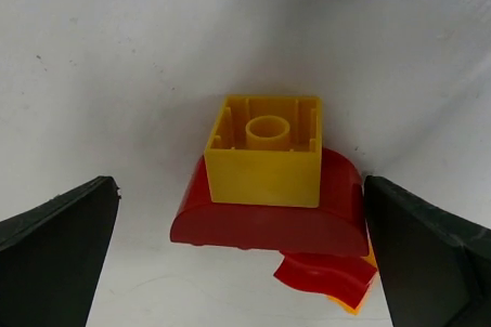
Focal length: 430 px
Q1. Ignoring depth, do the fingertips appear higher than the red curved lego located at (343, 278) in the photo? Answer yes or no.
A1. Yes.

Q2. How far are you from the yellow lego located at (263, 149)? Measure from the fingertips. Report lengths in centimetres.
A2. 3.4 cm.

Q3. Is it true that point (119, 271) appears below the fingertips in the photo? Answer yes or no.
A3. Yes.

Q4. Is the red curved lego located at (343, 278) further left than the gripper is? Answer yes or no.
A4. No.

